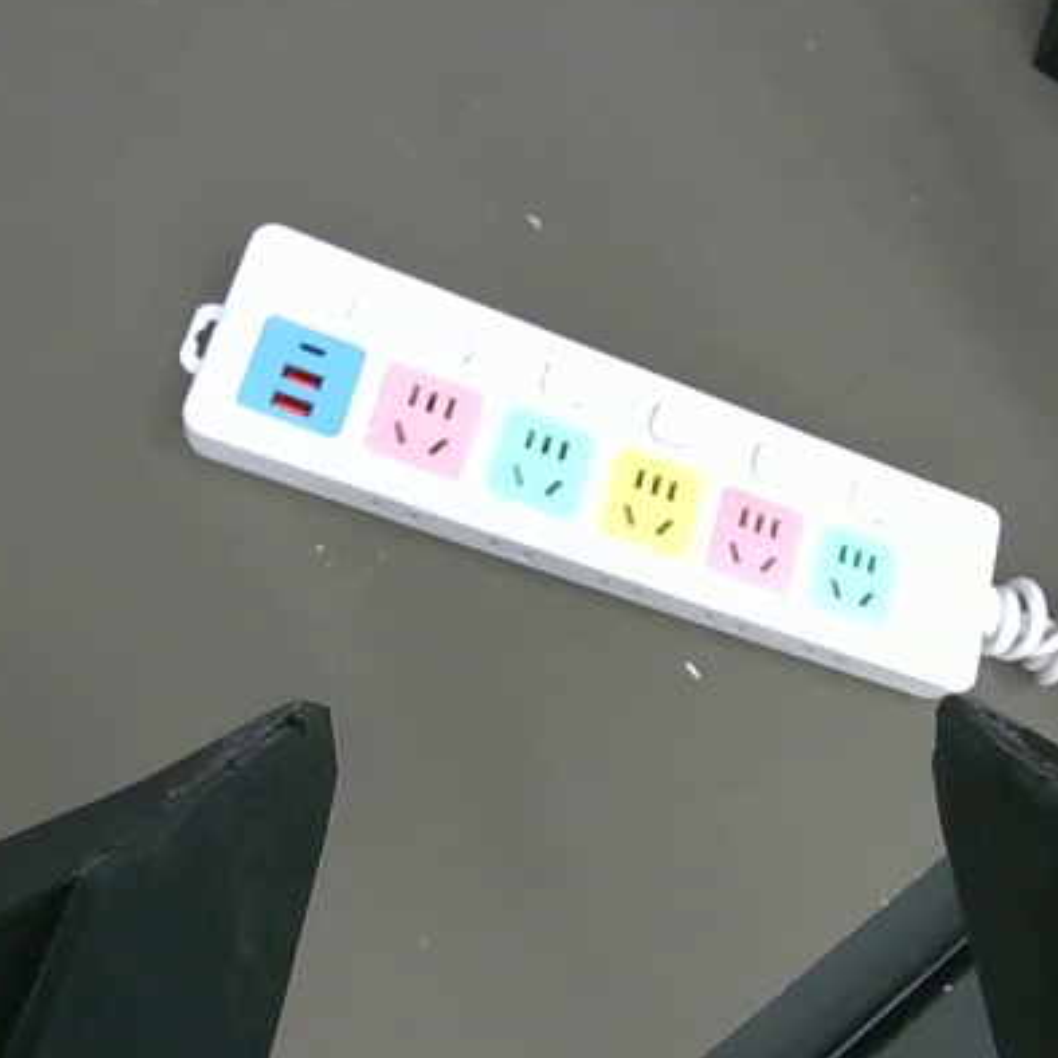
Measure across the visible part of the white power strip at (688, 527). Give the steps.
Physical size ≈ 7.9 cm
Edge pixels: (657, 607), (735, 410)
Size in pixels = √((735 − 657)² + (607 − 410)²) = 212 px
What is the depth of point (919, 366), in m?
0.46
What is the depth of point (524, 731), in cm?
37.4
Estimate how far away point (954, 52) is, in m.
0.50
